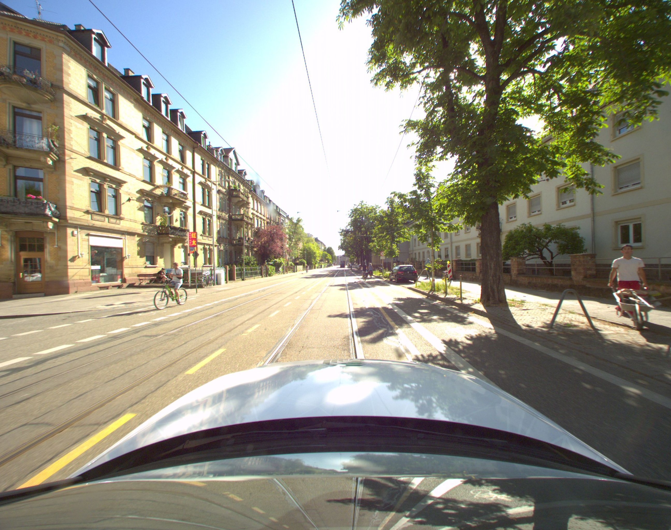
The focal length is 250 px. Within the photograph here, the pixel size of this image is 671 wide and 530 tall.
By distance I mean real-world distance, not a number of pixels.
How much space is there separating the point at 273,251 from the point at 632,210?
38.5m

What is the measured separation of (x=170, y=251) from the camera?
24.9 metres

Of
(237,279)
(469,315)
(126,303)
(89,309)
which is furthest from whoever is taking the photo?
(237,279)

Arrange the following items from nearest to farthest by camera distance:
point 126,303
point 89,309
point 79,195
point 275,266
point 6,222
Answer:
point 89,309 < point 126,303 < point 6,222 < point 79,195 < point 275,266

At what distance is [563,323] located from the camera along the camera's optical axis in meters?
5.87

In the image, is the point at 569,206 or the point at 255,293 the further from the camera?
the point at 569,206

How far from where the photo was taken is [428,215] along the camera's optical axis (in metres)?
13.4

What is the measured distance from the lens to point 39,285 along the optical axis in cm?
1482

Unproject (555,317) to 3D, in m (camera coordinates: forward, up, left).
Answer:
(6.41, -1.36, -5.51)

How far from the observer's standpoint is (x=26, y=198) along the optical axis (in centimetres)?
1371

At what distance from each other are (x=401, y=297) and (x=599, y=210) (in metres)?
13.9

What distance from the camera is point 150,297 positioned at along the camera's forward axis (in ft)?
43.1

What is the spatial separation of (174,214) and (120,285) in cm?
911

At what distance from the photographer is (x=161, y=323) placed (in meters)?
6.75

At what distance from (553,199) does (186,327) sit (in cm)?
2318

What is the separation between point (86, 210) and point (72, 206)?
3.00ft

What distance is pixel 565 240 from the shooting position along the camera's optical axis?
46.3ft

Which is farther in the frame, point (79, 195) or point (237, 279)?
point (237, 279)

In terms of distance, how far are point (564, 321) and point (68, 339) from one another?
11.0 m

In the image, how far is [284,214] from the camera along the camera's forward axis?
251ft

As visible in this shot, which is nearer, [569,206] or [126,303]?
[126,303]

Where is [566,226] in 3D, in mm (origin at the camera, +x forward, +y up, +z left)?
(16972, 2447, -15319)

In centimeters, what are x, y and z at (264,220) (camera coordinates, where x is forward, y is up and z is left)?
(5397, 912, 1626)
